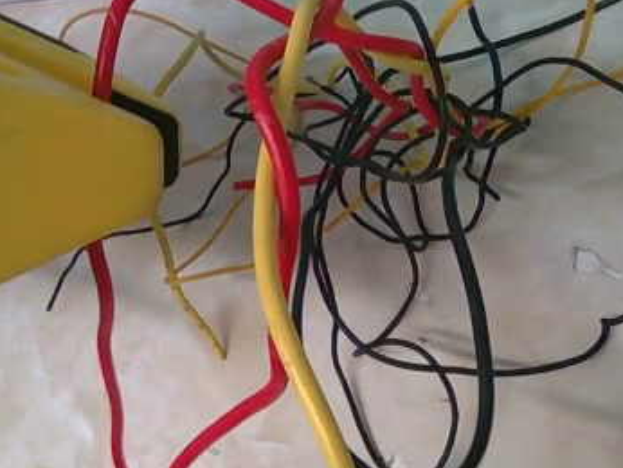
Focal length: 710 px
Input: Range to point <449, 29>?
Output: approx. 0.271 m
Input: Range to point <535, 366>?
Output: approx. 0.187 m
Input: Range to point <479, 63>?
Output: approx. 0.254 m
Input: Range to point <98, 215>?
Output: approx. 0.114 m
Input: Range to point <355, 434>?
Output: approx. 0.206 m
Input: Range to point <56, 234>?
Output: approx. 0.109 m
